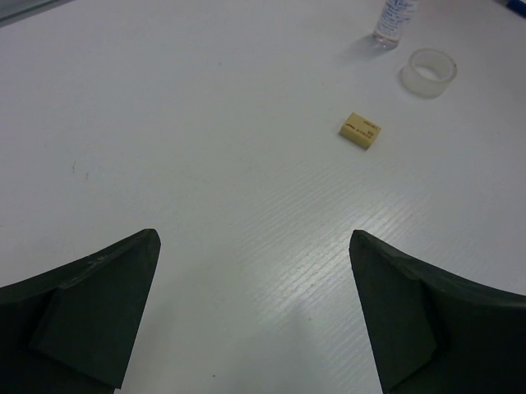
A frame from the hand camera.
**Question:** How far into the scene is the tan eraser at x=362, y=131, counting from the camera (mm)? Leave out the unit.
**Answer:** 297

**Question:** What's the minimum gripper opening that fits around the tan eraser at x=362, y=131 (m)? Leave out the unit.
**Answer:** 0.031

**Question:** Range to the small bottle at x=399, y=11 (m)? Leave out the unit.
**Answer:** 0.322

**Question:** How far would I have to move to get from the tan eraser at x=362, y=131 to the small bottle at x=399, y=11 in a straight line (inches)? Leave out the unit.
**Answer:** 5.4

